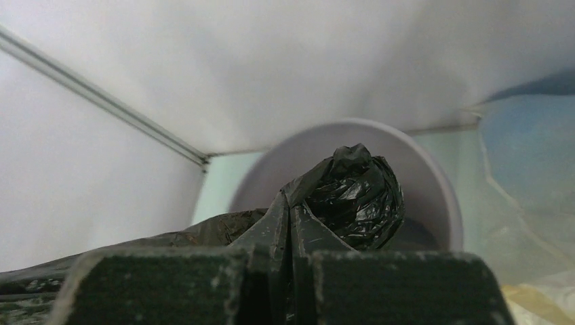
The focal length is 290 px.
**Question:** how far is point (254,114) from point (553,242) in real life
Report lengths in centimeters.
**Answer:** Somewhere around 51.6 centimeters.

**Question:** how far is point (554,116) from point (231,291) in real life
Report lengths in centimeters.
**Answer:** Somewhere around 46.0 centimeters.

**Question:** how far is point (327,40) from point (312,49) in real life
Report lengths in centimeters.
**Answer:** Somewhere around 2.7 centimeters.

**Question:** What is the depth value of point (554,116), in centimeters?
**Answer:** Approximately 34.9 centimeters.

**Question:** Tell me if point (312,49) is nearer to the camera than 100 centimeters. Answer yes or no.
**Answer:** Yes.

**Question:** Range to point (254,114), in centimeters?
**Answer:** Depth: 62.0 centimeters.

